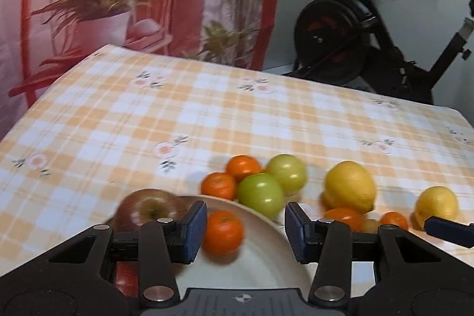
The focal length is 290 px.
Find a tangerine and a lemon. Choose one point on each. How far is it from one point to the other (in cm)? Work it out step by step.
Tangerine: pixel (223, 233), depth ~ 23.1 cm
Lemon: pixel (350, 187), depth ~ 28.1 cm
Gap across the image ~ 12.8 cm
Depth gap = 28.1 - 23.1 = 5.0 cm
Total distance = sqrt(gap across the image**2 + depth gap**2) = sqrt(12.8**2 + 5.0**2) = 13.7 cm
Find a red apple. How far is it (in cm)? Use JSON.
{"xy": [147, 210], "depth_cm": 20.6}
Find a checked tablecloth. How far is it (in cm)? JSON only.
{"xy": [289, 117], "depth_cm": 44.7}
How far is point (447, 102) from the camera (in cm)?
125.4
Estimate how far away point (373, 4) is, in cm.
116.6
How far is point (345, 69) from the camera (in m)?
1.41
